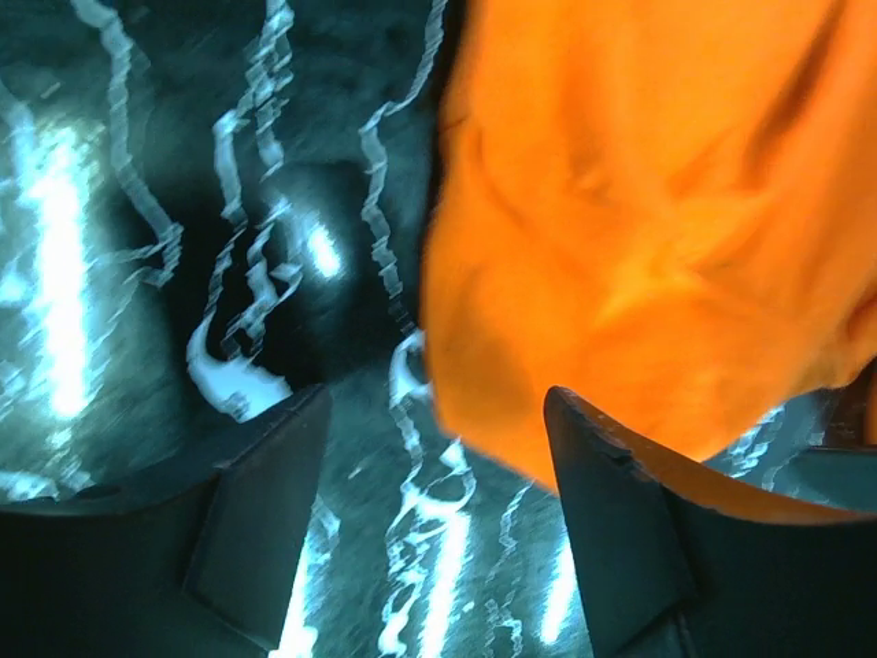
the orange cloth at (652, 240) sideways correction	7 centimetres to the right
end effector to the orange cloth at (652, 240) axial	5 centimetres
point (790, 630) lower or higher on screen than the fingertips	lower
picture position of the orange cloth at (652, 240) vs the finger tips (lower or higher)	higher
